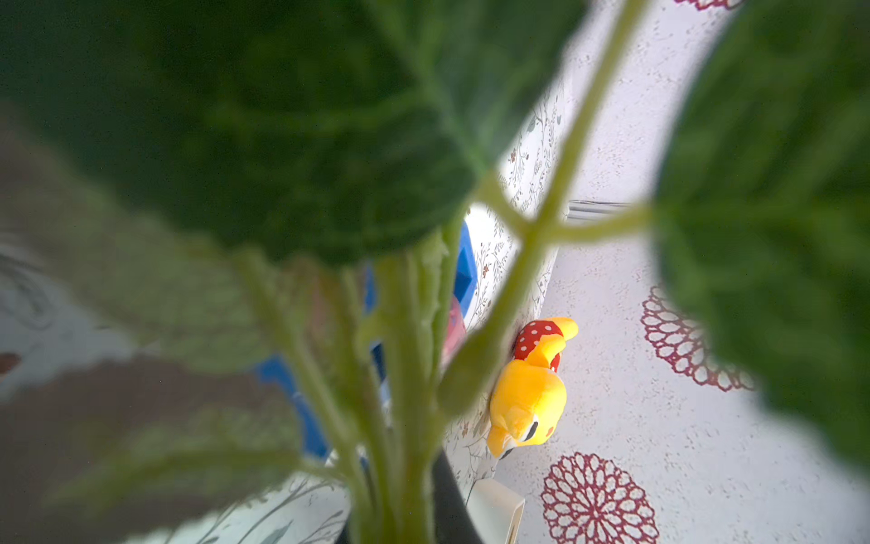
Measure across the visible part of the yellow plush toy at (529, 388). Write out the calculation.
Real size ≈ 16.6 cm
Edge pixels: (520, 446), (541, 320)
Apparent size = √((541 − 520)² + (446 − 320)²) = 128 px
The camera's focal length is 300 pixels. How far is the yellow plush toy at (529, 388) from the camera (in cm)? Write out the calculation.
Distance = focal length × real size ÷ apparent size = 300 × 16.6 ÷ 128 = 38.9 cm
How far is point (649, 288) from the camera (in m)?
0.58
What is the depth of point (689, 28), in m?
0.34
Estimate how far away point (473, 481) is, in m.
0.41
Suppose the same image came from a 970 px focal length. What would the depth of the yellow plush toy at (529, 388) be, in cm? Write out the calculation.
Distance = focal length × real size ÷ apparent size = 970 × 16.6 ÷ 128 = 125.8 cm
